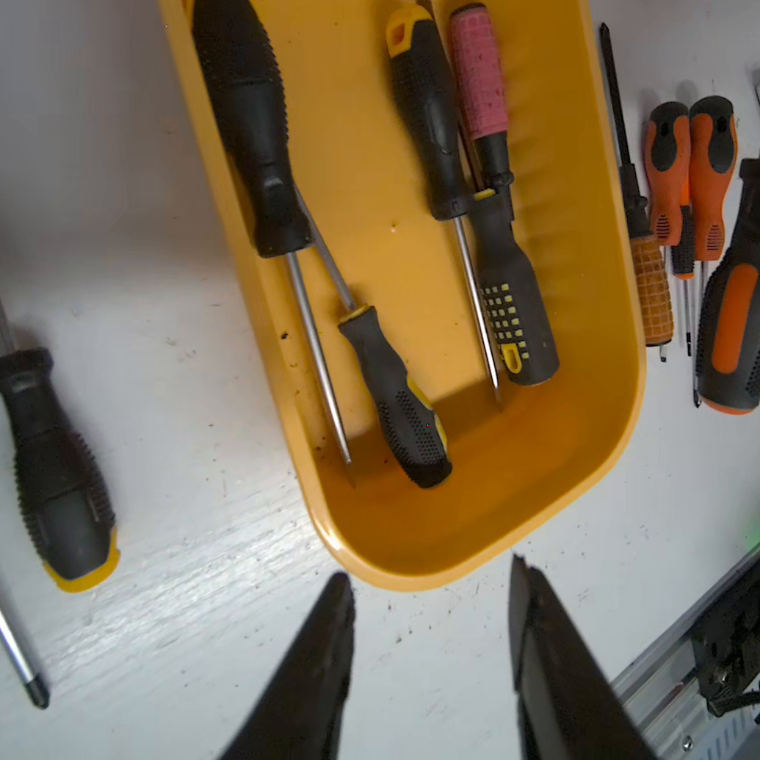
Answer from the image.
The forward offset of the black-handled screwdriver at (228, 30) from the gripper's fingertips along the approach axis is 0.129 metres.
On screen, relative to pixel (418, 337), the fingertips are lower.
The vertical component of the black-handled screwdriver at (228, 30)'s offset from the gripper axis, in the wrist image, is 0.092 metres up.
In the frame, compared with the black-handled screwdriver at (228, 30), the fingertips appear lower.
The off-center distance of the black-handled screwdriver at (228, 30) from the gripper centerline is 0.070 metres left.
